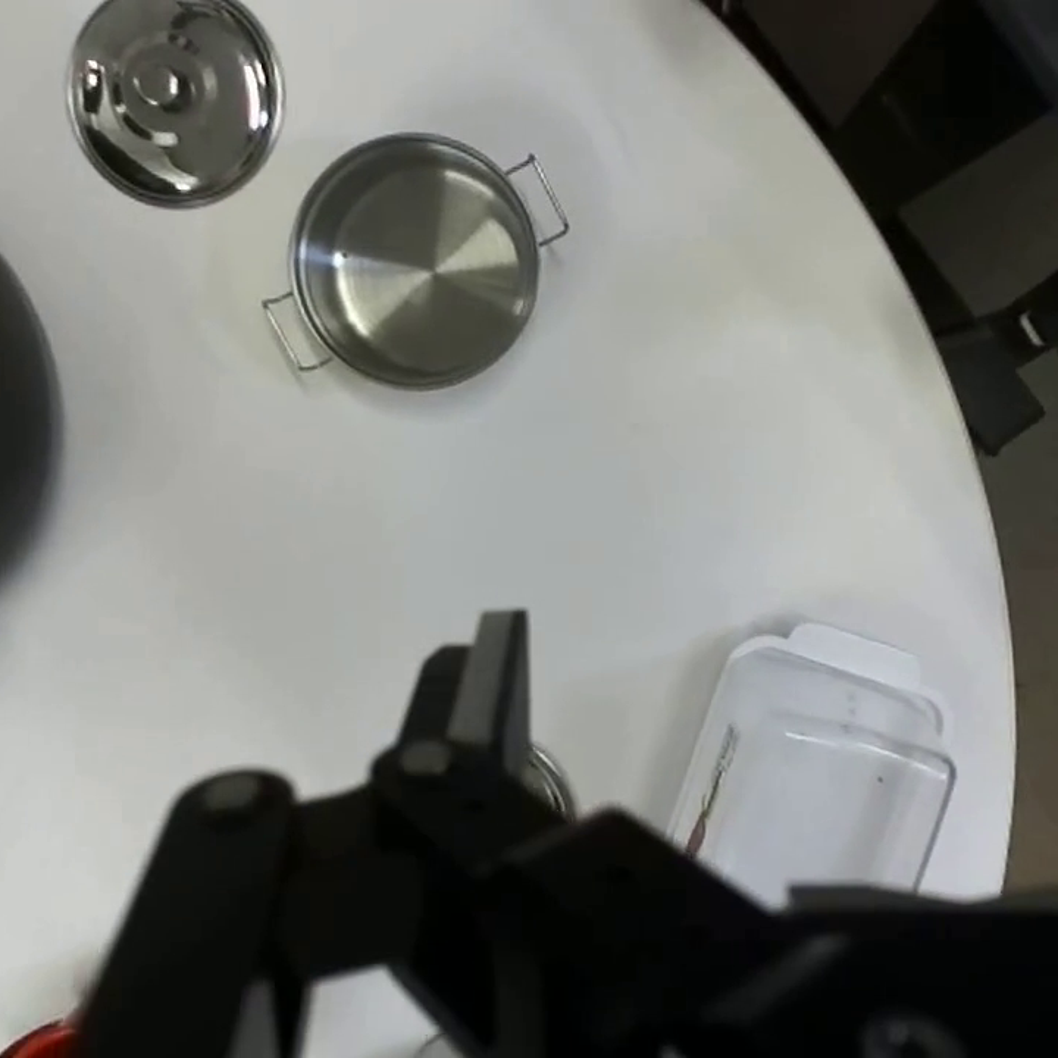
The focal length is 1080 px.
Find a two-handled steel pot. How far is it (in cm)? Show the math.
Pixel: (419, 265)
Opposite edges: (391, 385), (442, 137)
Apparent size = sqrt((442 - 391)^2 + (385 - 137)^2) = 253 px
Real size ≈ 10.4 cm
Depth = focal length * real size / apparent size = 1080 * 10.4 / 253 = 44.4 cm
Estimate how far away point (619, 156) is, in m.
0.455
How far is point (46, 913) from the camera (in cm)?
52.4
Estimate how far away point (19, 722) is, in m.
0.510
